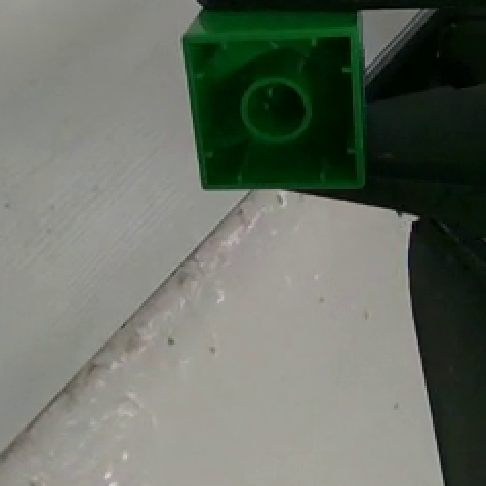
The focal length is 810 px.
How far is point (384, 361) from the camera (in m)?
0.63
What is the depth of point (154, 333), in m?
0.46
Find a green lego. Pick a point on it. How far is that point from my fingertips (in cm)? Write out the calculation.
Where the fingertips would meet: at (193, 227), depth ≈ 14.9 cm
Green lego: at (275, 103), depth ≈ 15.1 cm
Forward = object depth - fingertip depth = 15.1 - 14.9 = 0.2 cm
Right of the fingertips ≈ 1.5 cm
Down from the fingertips ≈ -2.3 cm
Straight-line distance = √(forward² + right² + down²) = √(0.2² + 1.5² + (-2.3)²) = 2.8 cm
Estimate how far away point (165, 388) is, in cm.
47.0
